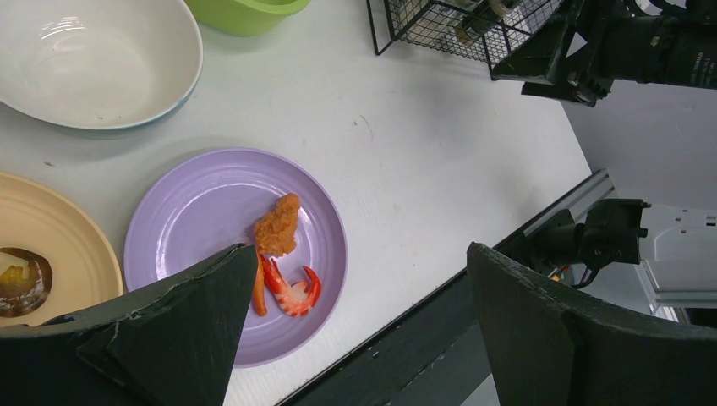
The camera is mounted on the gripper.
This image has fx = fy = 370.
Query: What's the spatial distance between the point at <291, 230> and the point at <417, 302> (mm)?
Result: about 193 mm
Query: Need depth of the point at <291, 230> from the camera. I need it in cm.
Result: about 35.1 cm
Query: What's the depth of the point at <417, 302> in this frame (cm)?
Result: about 45.2 cm
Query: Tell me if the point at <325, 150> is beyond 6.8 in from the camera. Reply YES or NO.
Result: YES
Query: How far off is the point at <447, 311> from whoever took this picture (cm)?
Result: about 47.2 cm
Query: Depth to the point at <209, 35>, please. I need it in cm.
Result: about 38.7 cm
